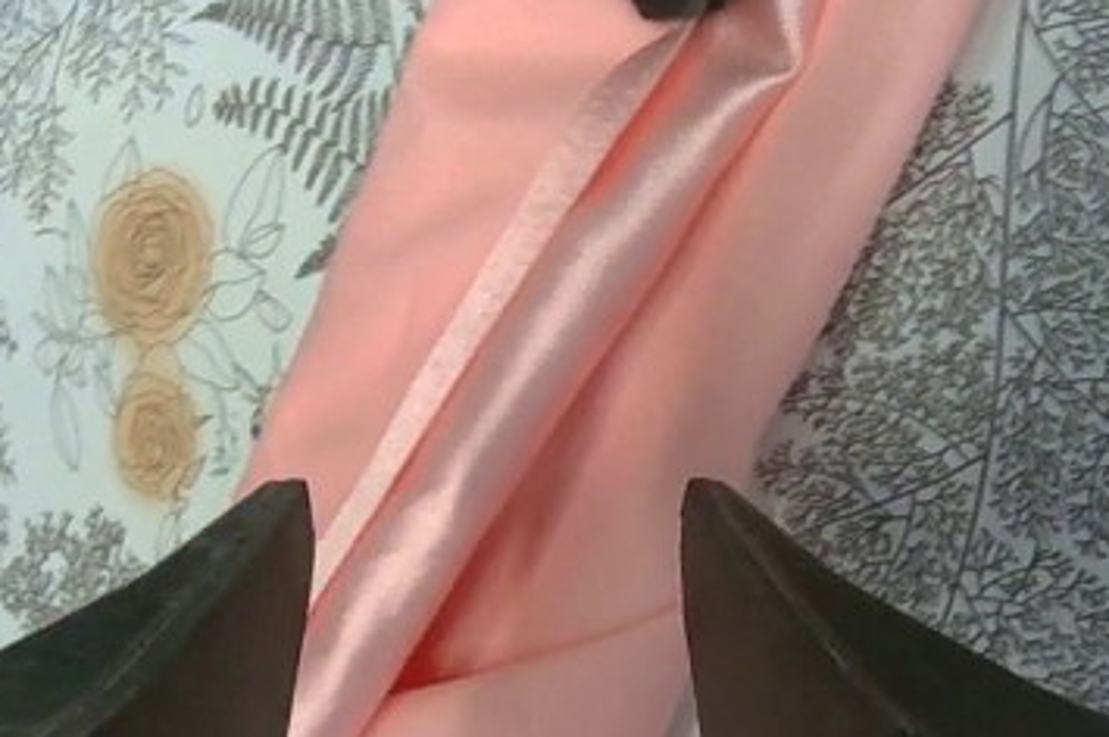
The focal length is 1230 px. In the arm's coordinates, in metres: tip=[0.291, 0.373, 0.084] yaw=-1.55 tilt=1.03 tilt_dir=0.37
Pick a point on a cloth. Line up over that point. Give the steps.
Cloth: at (610, 223)
Spot straight below the gripper: (678, 492)
Gap right in the image ~ -0.009 m
Gap up in the image ~ 0.044 m
Image right, in the arm's axes = (cos(yaw), sin(yaw)) = (cos(-1.55), sin(-1.55)) = (0.021, -1.000)
Image up, in the arm's axes = (-sin(yaw), cos(yaw)) = (1.000, 0.021)
Move = gap right * image right + gap up * image up = -0.009 * (0.021, -1.000) + 0.044 * (1.000, 0.021) = (0.044, 0.010) m
New position = tip + move = (0.291, 0.373) + (0.044, 0.010) = (0.335, 0.383) m
Distance to move = sqrt(0.044**2 + 0.010**2) = 0.045 m
Lined up to begin with (within 0.02 m)? 0.045 >= 0.02, so no
